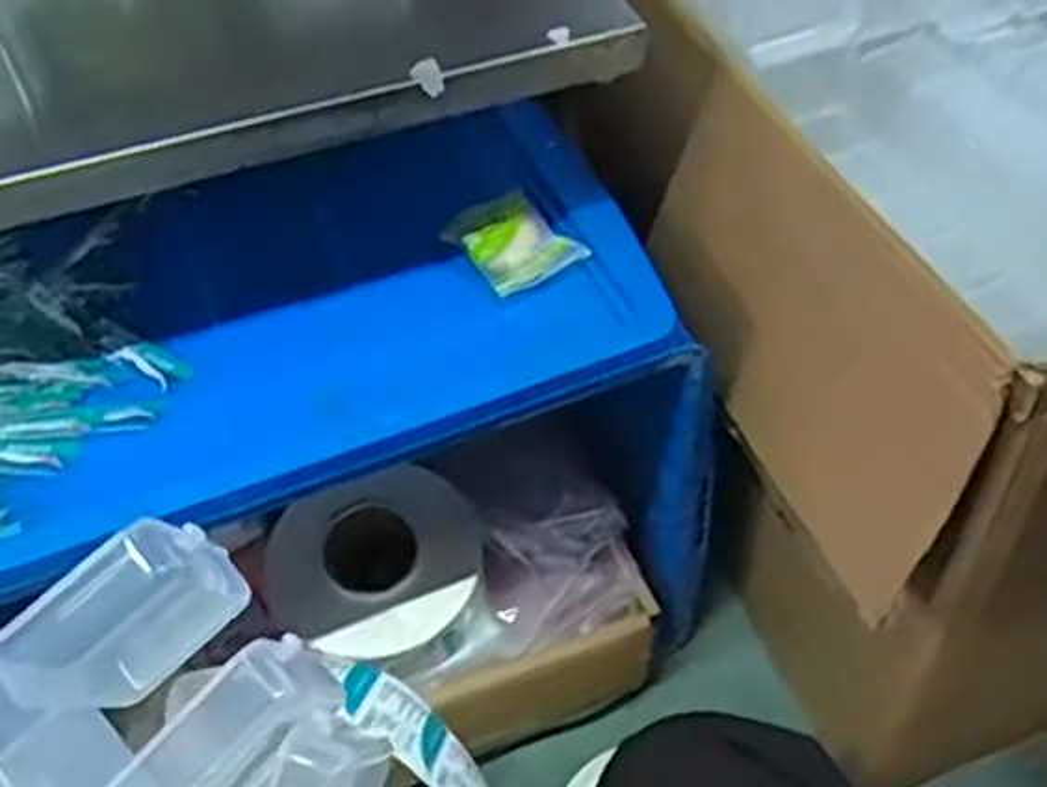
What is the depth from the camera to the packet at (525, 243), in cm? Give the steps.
Edge pixels: (440, 234), (591, 254)
Physical size parallel to the image plane ≈ 11.1 cm
Size in pixels = √((591 - 440)² + (254 - 234)²) = 152 px
Focal length ≈ 1070 px
Depth = focal length × physical size / size in pixels = 1070 × 11.1 / 152 = 78.1 cm
